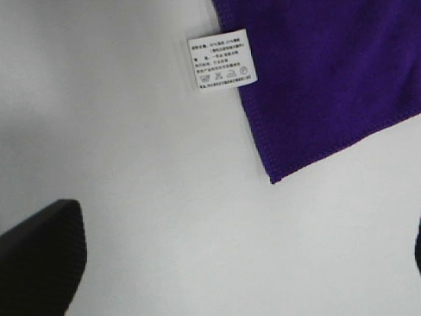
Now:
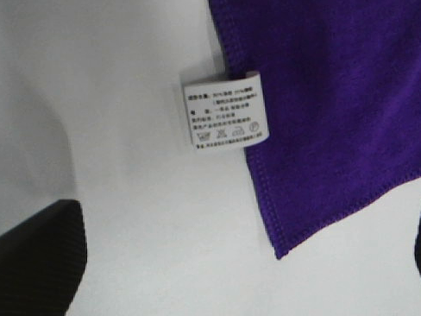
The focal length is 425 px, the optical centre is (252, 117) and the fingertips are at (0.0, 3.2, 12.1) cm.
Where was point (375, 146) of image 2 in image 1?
[351, 95]
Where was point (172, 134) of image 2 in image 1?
[181, 79]
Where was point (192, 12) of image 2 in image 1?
out of view
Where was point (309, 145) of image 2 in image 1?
[293, 92]
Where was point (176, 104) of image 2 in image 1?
[183, 55]
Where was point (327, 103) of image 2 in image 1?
[305, 57]
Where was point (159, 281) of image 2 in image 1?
[175, 198]
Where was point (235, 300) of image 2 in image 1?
[239, 217]
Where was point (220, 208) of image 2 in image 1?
[222, 139]
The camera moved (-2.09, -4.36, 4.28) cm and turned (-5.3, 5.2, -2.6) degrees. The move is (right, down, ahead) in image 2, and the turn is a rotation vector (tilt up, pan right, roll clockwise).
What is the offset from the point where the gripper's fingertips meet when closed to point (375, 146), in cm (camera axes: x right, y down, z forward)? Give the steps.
Same point in image 1: (351, 95)
Lens distortion: small
Without the rotation = (351, 95) rotated by (5.3, -5.2, 2.6) degrees = (313, 60)
Parallax in y = 60 - 146 = -86 px
Pixels from centre = 60 - 117 = -57 px
Depth = (focal length * move down - pixels from centre * move ahead) / parallax = (425 * (-4.36) - (-57) * 4.28) / (-86) = (-1853 - (-243.96)) / (-86) = -1609.04 / (-86) = 18.7 cm
Right of the camera = (x - centre x) * depth / focal length = (375 - 252) * 18.7 / 425 = 5.4 cm
Down from the camera = (y - centre y) * depth / focal length = (146 - 117) * 18.7 / 425 = 1.3 cm
From the fingertips = (right, down, depth) - fingertips = (5.4, 1.3, 18.7) - (0.0, 3.2, 12.1) = (5.4, -1.9, 6.6) cm
Is that point where the fingertips would close? no
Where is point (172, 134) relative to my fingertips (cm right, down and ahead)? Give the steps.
Same point in image 1: (181, 79)
Lens distortion: small
Without the rotation = (181, 79) rotated by (5.3, -5.2, 2.6) degrees = (142, 34)
Parallax in y = 34 - 134 = -100 px
Pixels from centre = 34 - 117 = -83 px
Depth = (focal length * move down - pixels from centre * move ahead) / parallax = (425 * (-4.36) - (-83) * 4.28) / (-100) = (-1853 - (-355.24)) / (-100) = -1497.76 / (-100) = 15.0 cm
Right of the camera = (x - centre x) * depth / focal length = (172 - 252) * 15.0 / 425 = -2.8 cm
Down from the camera = (y - centre y) * depth / focal length = (134 - 117) * 15.0 / 425 = 0.6 cm
From the fingertips = (right, down, depth) - fingertips = (-2.8, 0.6, 15.0) - (0.0, 3.2, 12.1) = (-2.8, -2.6, 2.9) cm
Is that point where the fingertips would close? no
